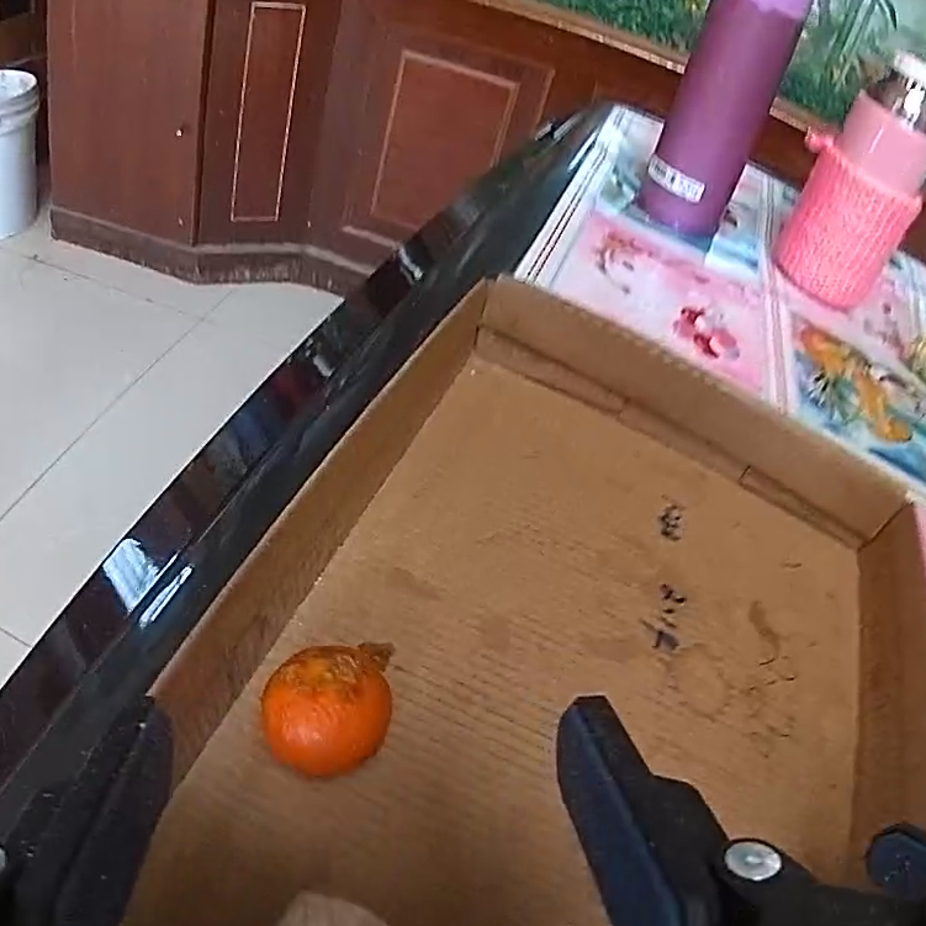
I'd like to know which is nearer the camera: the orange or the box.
The orange.
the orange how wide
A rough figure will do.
Roughly 32 mm.
